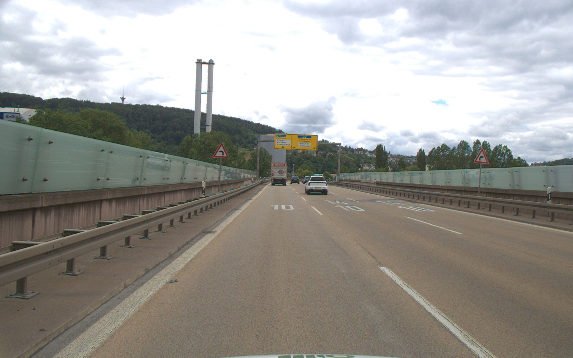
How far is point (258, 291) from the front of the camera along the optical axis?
21.9 feet

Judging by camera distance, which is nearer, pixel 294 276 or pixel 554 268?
pixel 294 276

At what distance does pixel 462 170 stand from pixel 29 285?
1077 inches

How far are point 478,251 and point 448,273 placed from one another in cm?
310

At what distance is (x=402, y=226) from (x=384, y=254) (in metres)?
6.20

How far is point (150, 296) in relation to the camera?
619 cm

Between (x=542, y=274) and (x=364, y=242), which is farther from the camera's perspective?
(x=364, y=242)

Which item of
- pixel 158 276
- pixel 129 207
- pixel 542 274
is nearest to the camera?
pixel 158 276

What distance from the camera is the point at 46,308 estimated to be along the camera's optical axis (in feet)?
17.3

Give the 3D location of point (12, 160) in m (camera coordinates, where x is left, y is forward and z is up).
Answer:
(3.98, 6.88, 0.22)

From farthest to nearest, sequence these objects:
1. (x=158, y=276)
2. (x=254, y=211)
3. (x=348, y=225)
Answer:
(x=254, y=211) → (x=348, y=225) → (x=158, y=276)

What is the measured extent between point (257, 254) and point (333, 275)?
2.40m

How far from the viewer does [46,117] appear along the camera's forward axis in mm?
69679

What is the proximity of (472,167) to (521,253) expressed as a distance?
15170mm

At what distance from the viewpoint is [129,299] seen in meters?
6.05

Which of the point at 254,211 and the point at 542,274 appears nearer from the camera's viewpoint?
the point at 542,274

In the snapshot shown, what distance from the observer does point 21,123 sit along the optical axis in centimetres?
7109

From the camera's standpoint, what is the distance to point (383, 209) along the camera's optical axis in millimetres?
24190

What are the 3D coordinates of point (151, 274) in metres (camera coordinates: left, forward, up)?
(2.21, 7.64, -1.48)

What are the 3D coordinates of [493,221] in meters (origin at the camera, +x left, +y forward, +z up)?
(-7.55, 18.02, -1.62)

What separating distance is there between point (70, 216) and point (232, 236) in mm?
4491

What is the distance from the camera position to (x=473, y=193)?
2792 centimetres

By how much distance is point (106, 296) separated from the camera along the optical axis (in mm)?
5969
